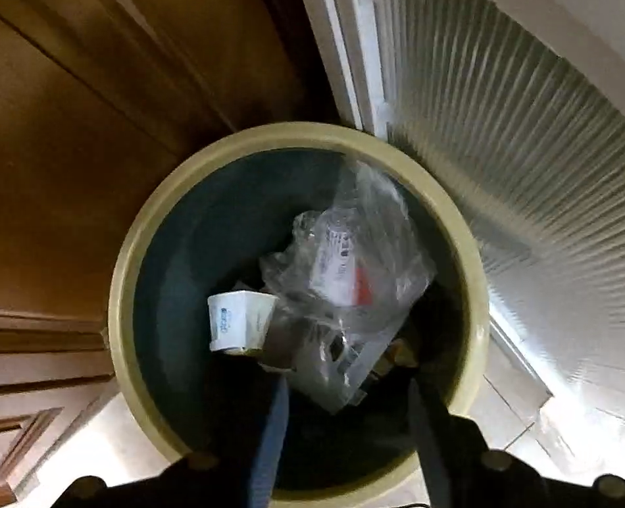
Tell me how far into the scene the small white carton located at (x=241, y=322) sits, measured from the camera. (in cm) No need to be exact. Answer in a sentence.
I'd estimate 33 cm.

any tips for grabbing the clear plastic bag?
Pinch a bunched-up fold of the plastic and lift slowly, since it's flimsy and there's something inside or under it.

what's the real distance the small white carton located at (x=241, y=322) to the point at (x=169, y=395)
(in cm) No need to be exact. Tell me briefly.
~9 cm

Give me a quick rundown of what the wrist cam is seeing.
The camera looks down into a round bin with a dark inside and a yellowish rim, with dark gripper parts at the bottom edge. Inside are a clear plastic bag, a small white container and some other bits that are hard to make out. Brown wood panelling is on the left and a ribbed translucent panel is on the right.

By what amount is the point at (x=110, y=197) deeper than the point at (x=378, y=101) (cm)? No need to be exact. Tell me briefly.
Estimated 5 cm.

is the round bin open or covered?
Open, no lid on it

